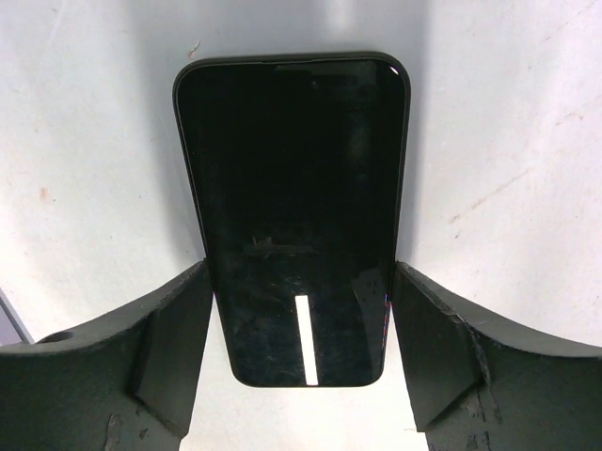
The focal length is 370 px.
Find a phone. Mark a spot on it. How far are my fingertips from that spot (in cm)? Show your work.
Where the fingertips would meet: at (302, 269), depth: about 14.9 cm
Phone: at (293, 140), depth: about 11.9 cm
Forward = object depth - fingertip depth = 11.9 - 14.9 = -3.0 cm
Right of the fingertips: about -0.2 cm
Down from the fingertips: about -4.5 cm
Straight-line distance = sqrt(forward^2 + right^2 + down^2) = sqrt((-3.0)^2 + (-0.2)^2 + (-4.5)^2) = 5.4 cm
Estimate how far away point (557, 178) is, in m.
0.13
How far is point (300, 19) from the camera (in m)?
0.11
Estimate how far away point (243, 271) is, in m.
0.14
